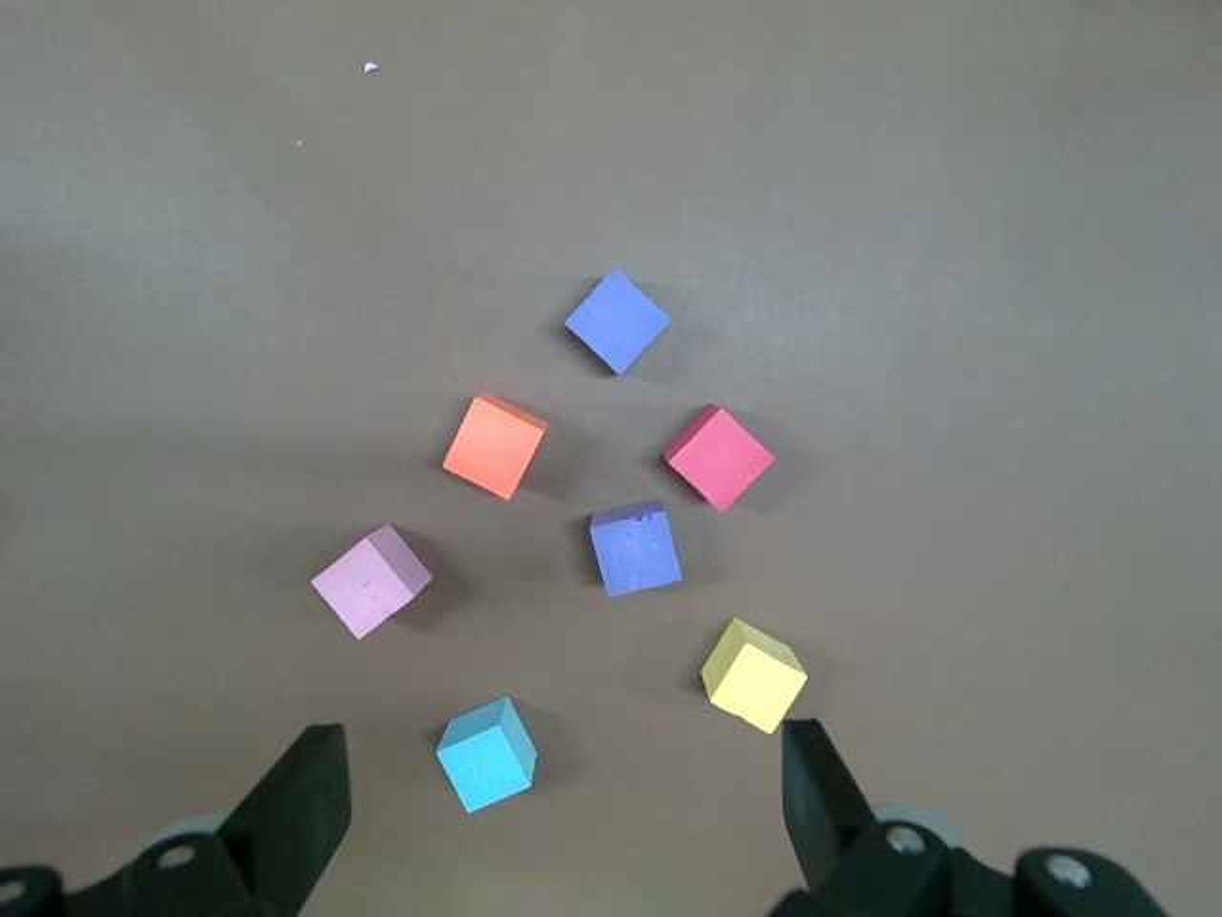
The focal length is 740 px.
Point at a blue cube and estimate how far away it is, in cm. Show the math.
Position in the image: (634, 543)
Edge pixels: (598, 557), (672, 539)
Size in pixels = sqrt((672 - 598)^2 + (557 - 539)^2) = 76 px
Physical size ≈ 6.1 cm
Depth = focal length * physical size / size in pixels = 740 * 6.1 / 76 = 59.4 cm
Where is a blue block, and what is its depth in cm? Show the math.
Position in the image: (617, 319)
Edge pixels: (589, 296), (645, 347)
Size in pixels = sqrt((645 - 589)^2 + (347 - 296)^2) = 76 px
Physical size ≈ 5.8 cm
Depth = focal length * physical size / size in pixels = 740 * 5.8 / 76 = 56.5 cm
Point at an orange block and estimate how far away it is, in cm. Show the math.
Position in the image: (499, 438)
Edge pixels: (461, 428), (528, 461)
Size in pixels = sqrt((528 - 461)^2 + (461 - 428)^2) = 75 px
Physical size ≈ 5.8 cm
Depth = focal length * physical size / size in pixels = 740 * 5.8 / 75 = 57.2 cm
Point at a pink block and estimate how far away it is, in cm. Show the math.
Position in the image: (379, 574)
Edge pixels: (336, 611), (410, 551)
Size in pixels = sqrt((410 - 336)^2 + (611 - 551)^2) = 95 px
Physical size ≈ 7.5 cm
Depth = focal length * physical size / size in pixels = 740 * 7.5 / 95 = 58.4 cm
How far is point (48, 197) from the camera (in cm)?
61.0
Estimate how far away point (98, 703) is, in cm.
66.5
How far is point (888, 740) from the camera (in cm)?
66.7
